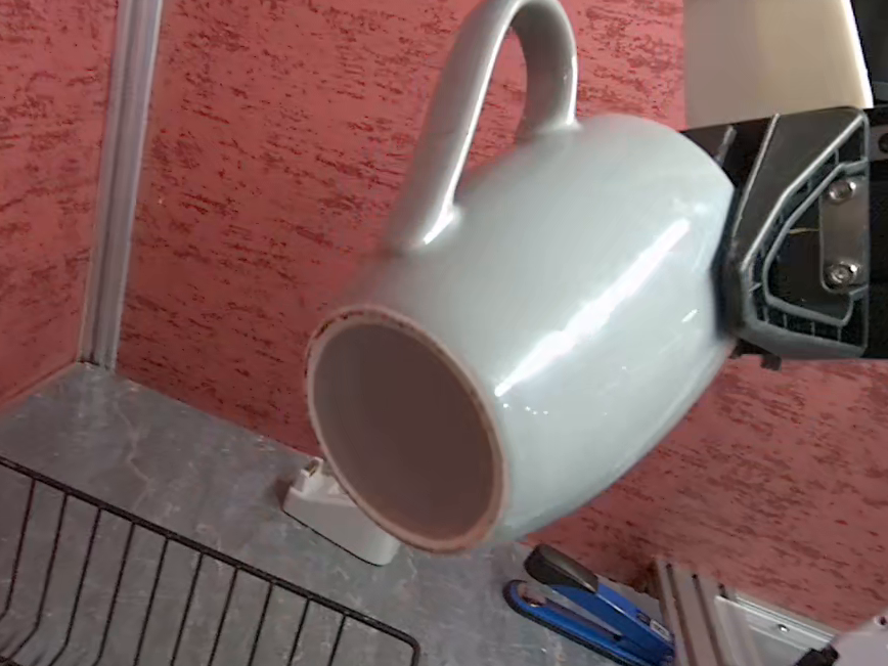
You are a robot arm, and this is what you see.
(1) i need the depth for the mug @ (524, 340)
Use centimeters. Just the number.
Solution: 12.4
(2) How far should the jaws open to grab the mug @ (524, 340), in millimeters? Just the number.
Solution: 80
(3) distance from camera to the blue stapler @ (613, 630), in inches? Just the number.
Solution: 25.2
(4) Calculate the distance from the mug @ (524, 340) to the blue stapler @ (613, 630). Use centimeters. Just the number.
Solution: 61.9
